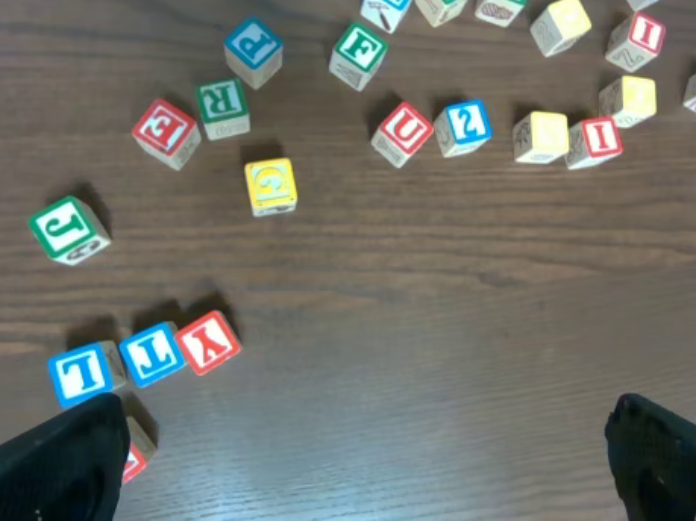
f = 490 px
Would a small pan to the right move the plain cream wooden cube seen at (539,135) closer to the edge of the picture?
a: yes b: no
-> b
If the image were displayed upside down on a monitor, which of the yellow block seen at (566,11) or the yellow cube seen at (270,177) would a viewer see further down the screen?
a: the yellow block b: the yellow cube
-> a
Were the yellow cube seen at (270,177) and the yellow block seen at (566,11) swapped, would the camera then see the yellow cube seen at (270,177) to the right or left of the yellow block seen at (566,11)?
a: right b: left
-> a
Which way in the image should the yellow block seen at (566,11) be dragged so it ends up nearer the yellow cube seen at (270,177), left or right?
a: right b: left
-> b
